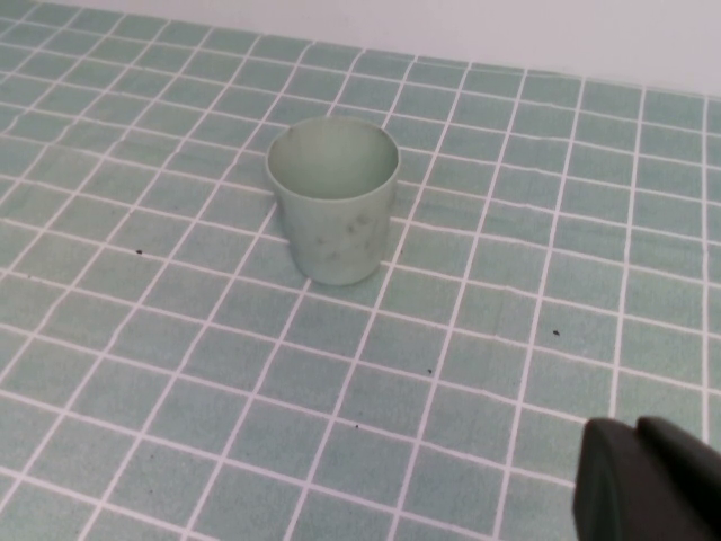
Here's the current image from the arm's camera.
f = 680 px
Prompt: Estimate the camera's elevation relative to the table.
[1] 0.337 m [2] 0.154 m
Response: 1

